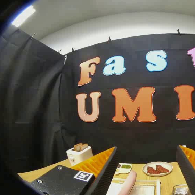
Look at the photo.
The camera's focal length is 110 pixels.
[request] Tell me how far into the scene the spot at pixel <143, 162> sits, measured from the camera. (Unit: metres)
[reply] ~0.679 metres
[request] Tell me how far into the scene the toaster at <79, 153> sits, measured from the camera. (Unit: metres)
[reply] ~0.620 metres
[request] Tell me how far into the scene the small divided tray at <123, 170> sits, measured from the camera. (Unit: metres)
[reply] ~0.564 metres
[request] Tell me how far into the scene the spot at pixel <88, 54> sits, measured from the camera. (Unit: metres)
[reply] ~1.166 metres
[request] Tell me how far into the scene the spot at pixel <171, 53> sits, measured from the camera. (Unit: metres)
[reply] ~0.745 metres
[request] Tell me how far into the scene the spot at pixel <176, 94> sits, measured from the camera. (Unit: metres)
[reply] ~0.664 metres
